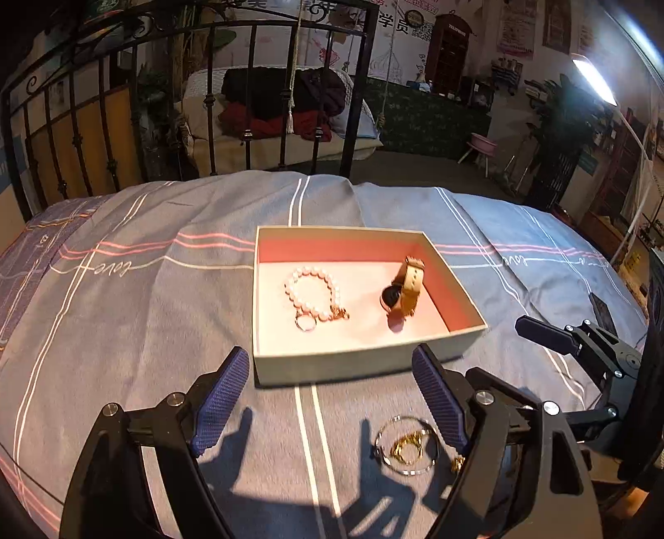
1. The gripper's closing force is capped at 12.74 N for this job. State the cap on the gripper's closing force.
The closing force is capped at 12.74 N.
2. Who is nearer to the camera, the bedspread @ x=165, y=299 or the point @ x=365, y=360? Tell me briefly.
Looks like the point @ x=365, y=360.
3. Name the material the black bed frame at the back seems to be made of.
Metal, likely iron
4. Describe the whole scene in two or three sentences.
An open box with a pink interior sits on a bed covered in a grey-blue striped spread, holding a beaded bracelet and a gold-strapped watch. More jewelry lies on the fabric in front of it, between two dark gripper fingers. Behind the bed's black metal frame is a cluttered room with a seat piled with clothes and a lit lamp on the right.
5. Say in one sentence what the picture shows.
A gripper is positioned over a bed where jewelry lies in and near an open box.
